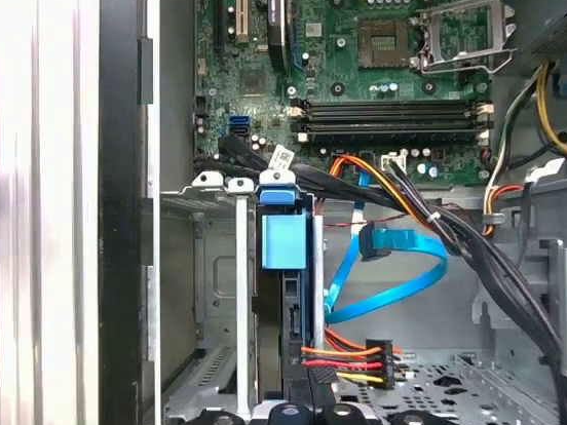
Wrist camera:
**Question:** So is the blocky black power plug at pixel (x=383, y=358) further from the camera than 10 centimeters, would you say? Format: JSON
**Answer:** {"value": true}

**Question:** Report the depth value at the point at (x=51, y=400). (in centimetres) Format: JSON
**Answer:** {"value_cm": 35.5}

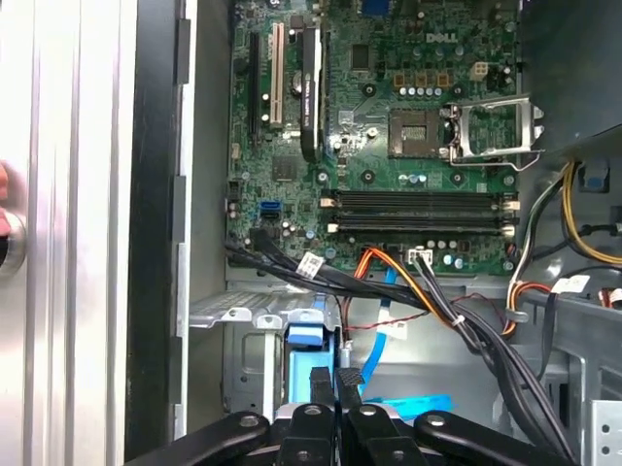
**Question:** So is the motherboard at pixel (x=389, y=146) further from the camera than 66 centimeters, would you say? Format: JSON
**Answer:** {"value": false}

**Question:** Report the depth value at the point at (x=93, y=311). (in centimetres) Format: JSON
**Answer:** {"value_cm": 35.5}

